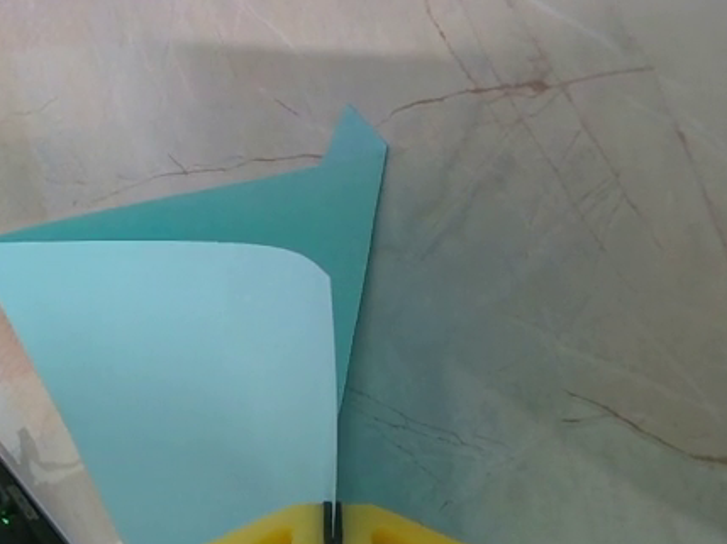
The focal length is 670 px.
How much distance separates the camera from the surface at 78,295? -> Roughly 0.124 m.
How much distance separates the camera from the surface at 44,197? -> Roughly 0.233 m.
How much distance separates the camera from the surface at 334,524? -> Roughly 0.082 m.
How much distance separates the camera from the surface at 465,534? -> Roughly 0.127 m.
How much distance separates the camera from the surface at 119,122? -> Roughly 0.174 m.
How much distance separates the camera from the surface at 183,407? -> Roughly 0.128 m.
